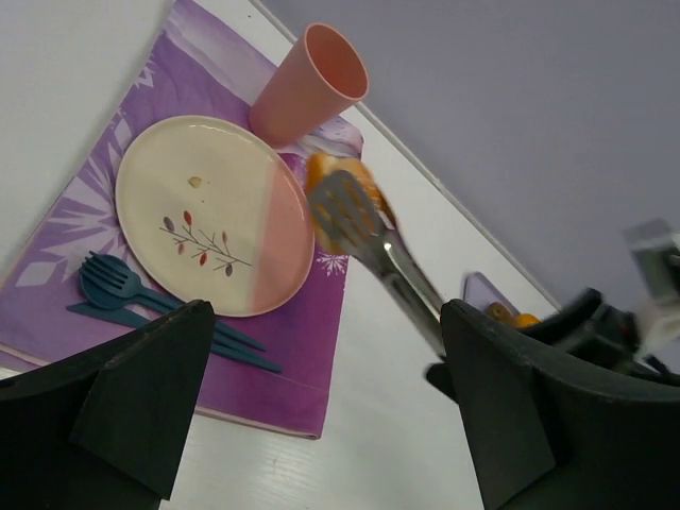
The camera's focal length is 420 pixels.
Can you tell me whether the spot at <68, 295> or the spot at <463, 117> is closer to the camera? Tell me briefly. The spot at <68, 295> is closest.
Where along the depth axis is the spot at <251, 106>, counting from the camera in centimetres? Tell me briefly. 49.4 centimeters or so.
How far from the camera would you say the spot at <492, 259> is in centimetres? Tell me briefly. 80.7 centimeters.
